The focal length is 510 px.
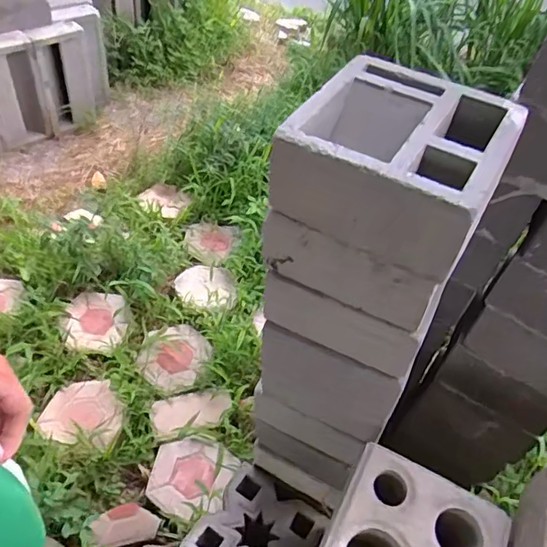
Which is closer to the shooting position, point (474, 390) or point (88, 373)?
point (474, 390)

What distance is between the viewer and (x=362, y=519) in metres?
0.636

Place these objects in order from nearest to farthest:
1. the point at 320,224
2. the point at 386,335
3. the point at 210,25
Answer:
the point at 320,224
the point at 386,335
the point at 210,25

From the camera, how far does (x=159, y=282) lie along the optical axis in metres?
1.503

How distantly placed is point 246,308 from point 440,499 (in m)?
0.882

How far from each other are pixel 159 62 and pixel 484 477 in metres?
2.026

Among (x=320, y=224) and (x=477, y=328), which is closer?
(x=320, y=224)

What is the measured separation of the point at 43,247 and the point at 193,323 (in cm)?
47.7

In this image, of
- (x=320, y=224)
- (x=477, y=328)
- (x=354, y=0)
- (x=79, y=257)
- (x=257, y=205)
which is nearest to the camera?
(x=320, y=224)

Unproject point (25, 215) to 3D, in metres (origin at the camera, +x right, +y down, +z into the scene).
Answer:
(-0.769, -0.179, 1.583)

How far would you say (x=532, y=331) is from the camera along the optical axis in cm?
76.9

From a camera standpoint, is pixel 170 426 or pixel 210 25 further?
pixel 210 25

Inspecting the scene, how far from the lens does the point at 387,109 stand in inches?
22.24

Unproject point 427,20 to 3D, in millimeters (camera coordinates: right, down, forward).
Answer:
(636, -1047, 2106)

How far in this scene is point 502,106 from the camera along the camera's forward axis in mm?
535

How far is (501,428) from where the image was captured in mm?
892

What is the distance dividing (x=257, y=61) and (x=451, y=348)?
2071 mm

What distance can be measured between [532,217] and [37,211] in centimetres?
142.8

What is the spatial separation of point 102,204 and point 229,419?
2.681ft

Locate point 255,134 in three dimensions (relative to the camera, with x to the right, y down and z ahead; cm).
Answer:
(-6.0, -46.0, 168.3)

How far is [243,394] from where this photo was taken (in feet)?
4.310

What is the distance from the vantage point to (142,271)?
1.355 m

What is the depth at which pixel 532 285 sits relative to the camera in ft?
2.380
